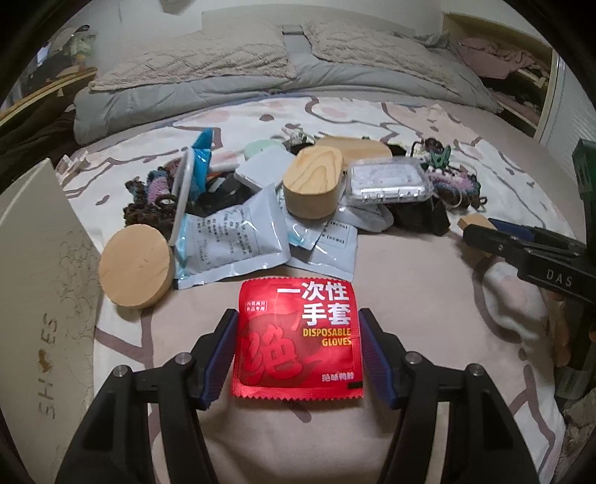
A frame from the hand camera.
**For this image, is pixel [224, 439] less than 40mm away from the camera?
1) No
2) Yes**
1

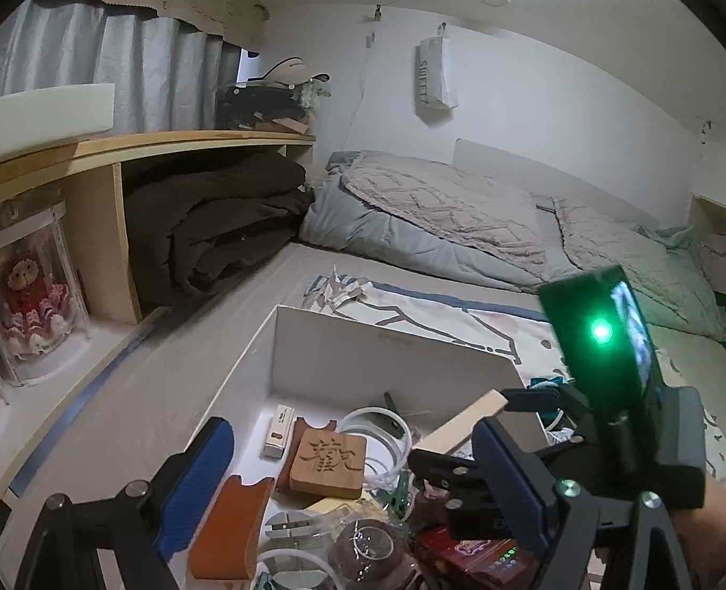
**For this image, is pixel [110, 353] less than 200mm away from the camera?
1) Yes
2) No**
2

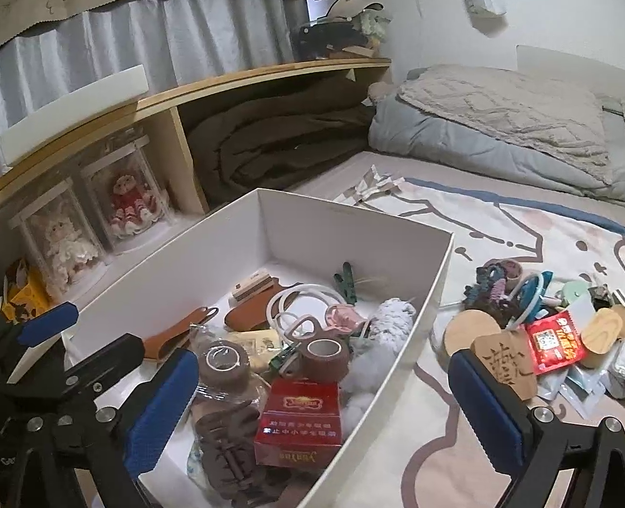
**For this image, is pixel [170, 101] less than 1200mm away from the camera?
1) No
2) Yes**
2

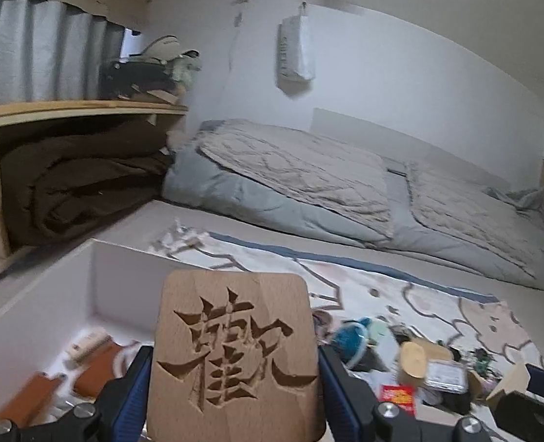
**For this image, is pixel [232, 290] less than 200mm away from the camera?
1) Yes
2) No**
1

